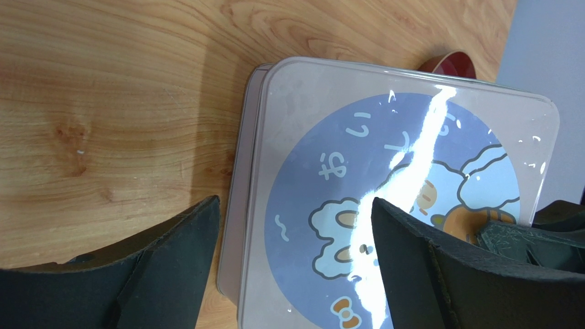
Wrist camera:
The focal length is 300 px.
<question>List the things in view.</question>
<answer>A white container with a blue cartoon design, a reddish-brown round object, dark gripper fingers and a wooden surface are in view.</answer>
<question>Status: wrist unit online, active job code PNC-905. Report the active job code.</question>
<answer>The active job code is PNC-905.</answer>
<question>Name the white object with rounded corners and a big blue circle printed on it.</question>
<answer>a container with a cartoon design</answer>
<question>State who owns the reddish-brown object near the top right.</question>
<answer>can't tell from the photo</answer>
<question>Suppose you drive the end effector forward by 2.1 in. Would you still come up short of the lid at (412, 178)? (yes/no)</question>
<answer>no</answer>
<question>Side offset from my fingertips to the lid at (412, 178)? (in inches) A rough figure will do.</question>
<answer>3 right</answer>
